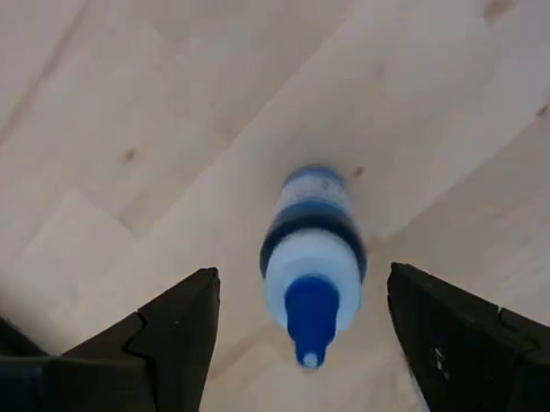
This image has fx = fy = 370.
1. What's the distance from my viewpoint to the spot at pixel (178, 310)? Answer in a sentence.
The camera is 0.074 metres from the spot at pixel (178, 310).
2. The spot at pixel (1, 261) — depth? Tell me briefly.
Somewhere near 0.219 metres.
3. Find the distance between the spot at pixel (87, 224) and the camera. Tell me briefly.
About 0.207 metres.
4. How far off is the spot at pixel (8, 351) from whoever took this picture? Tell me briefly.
Roughly 0.228 metres from the viewpoint.
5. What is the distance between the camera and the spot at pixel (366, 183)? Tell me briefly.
Close to 0.188 metres.
